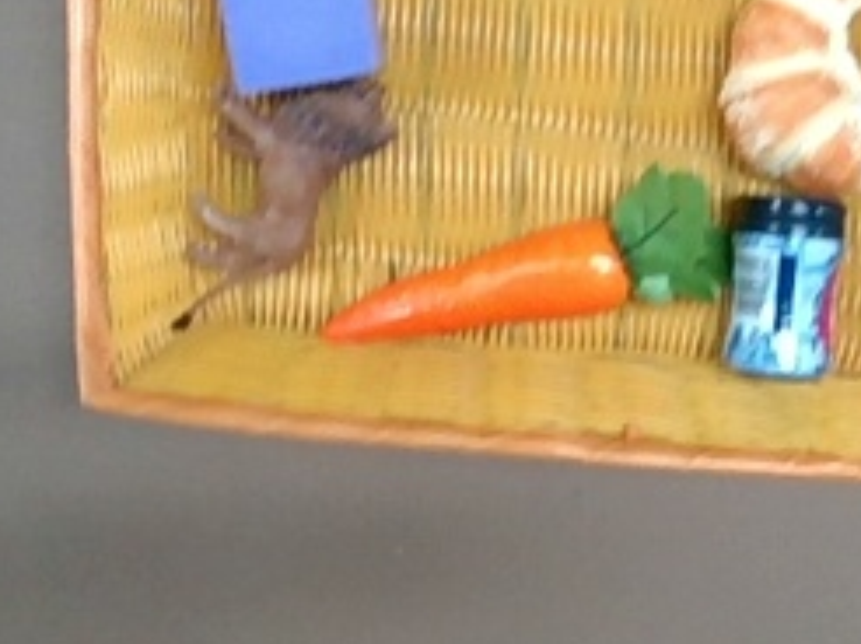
longest side of the small dark can (millimeters)	77
width (the small dark can) (millimeters)	44
the small dark can depth from viewpoint (millimeters)	582
